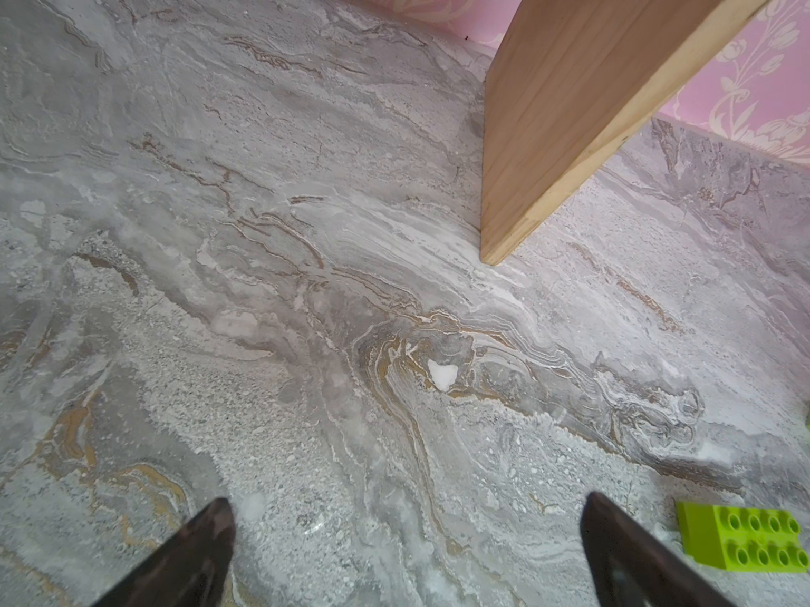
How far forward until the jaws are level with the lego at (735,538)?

67 mm

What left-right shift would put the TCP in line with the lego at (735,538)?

right by 193 mm

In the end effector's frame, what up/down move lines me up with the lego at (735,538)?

down by 120 mm

